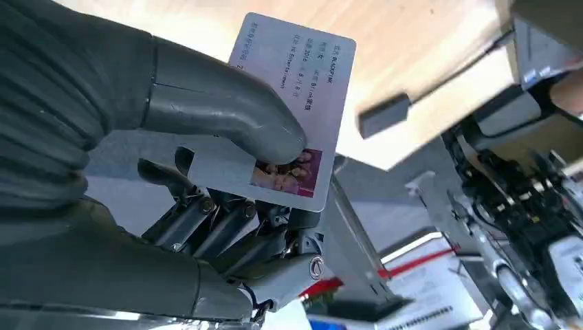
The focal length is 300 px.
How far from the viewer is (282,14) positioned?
0.259 meters

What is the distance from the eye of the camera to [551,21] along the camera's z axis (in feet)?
1.028

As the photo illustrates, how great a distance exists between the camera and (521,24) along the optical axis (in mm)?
349

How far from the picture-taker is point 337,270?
132.5 centimetres
